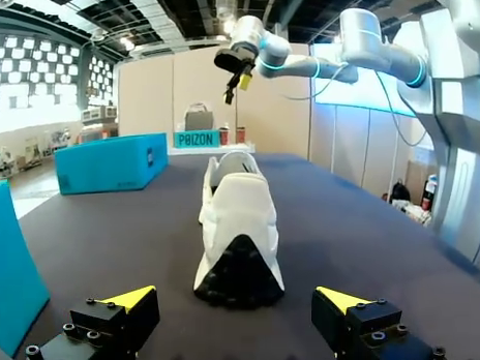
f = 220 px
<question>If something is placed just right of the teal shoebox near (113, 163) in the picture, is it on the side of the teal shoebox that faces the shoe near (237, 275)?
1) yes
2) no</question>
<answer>1</answer>
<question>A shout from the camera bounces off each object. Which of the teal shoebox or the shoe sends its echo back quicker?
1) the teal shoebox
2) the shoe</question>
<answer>2</answer>
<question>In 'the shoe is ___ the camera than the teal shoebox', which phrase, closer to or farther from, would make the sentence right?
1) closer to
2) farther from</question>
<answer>1</answer>
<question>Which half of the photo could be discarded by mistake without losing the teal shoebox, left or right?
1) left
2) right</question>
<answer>2</answer>
